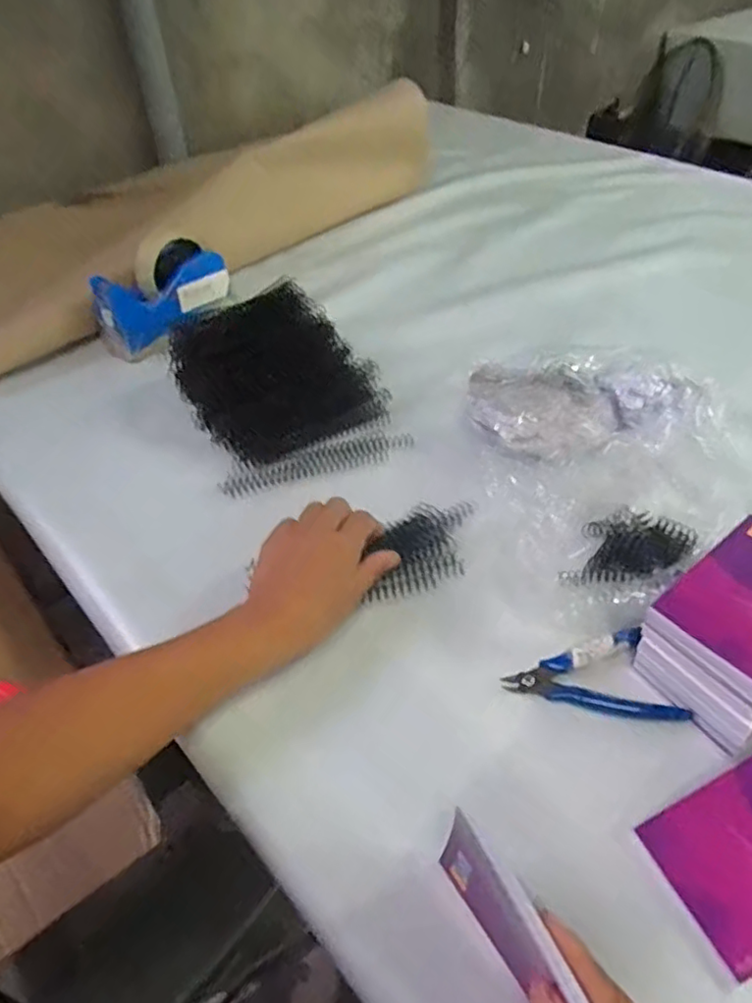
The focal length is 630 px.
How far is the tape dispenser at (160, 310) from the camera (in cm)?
73.1
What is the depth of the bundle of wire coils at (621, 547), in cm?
49.9
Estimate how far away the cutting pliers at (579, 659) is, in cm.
42.4
